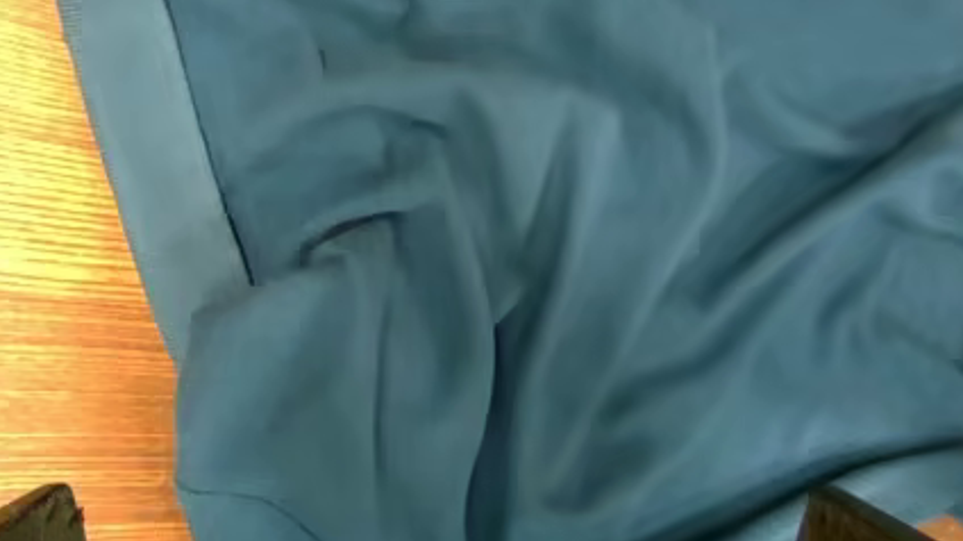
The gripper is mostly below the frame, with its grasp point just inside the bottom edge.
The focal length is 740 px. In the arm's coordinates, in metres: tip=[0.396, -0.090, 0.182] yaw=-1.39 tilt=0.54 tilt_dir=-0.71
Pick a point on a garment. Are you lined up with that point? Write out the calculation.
Garment: at (609, 137)
Going straight down, the gripper lands at: (237, 305)
Error right in the image ≈ 0.148 m
Error up in the image ≈ 0.057 m
Image right, in the arm's axes = (cos(yaw), sin(yaw)) = (cos(-1.39), sin(-1.39)) = (0.180, -0.984)
Image up, in the arm's axes = (-sin(yaw), cos(yaw)) = (0.984, 0.180)
Move = error right × image right + error up × image up = 0.148 × (0.180, -0.984) + 0.057 × (0.984, 0.180) = (0.083, -0.135) m
Target = tip + move = (0.396, -0.090) + (0.083, -0.135) = (0.479, -0.225) m
Distance to move = √(0.083² + (-0.135)²) = 0.158 m
Lined up (within 0.02 m)? 0.158 ≥ 0.02, so no
